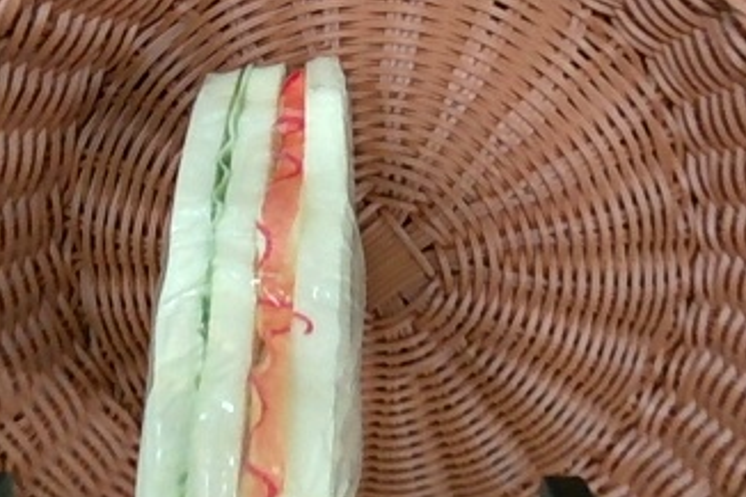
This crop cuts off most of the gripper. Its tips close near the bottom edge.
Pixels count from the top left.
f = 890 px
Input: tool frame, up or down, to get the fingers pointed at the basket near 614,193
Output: up
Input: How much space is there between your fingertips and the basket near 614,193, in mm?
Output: 176 mm
